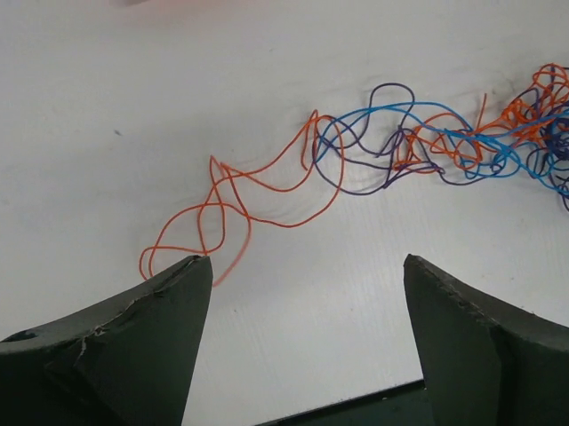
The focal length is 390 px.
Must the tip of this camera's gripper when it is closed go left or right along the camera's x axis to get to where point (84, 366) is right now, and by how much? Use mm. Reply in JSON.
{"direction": "left", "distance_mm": 43}

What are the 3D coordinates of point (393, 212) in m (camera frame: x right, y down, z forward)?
(0.092, 0.000, 0.325)

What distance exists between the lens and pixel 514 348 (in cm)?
6.7

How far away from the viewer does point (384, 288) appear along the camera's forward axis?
1.099ft

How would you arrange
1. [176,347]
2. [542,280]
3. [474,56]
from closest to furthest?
[176,347]
[474,56]
[542,280]

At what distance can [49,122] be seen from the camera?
316 millimetres

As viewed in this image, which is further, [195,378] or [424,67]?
[195,378]

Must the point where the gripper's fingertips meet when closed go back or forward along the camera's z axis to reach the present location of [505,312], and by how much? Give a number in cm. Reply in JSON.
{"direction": "back", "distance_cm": 6.2}

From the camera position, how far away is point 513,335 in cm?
7.1

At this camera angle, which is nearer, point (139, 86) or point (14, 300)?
point (139, 86)

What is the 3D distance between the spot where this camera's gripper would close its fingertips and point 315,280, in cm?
19.0

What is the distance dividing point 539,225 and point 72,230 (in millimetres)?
399

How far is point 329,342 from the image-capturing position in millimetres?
342

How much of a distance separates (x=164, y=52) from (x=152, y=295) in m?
0.258

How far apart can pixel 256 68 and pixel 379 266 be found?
19.3 centimetres

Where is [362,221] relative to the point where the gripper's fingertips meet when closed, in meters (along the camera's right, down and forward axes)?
(0.058, -0.012, 0.177)

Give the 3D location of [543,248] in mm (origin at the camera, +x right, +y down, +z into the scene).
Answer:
(231, 32, 330)

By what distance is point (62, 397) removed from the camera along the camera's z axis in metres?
0.065

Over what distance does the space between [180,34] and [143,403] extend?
0.284 metres

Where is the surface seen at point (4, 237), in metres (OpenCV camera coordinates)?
(-0.230, 0.020, 0.330)

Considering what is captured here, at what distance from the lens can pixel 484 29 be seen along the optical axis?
30.3 centimetres

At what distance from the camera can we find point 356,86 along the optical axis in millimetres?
310

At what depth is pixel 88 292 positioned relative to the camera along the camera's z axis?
0.337m

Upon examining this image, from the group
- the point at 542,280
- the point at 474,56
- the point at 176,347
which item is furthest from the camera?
the point at 542,280

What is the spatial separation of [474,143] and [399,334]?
17.9 cm

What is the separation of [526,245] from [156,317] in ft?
1.106
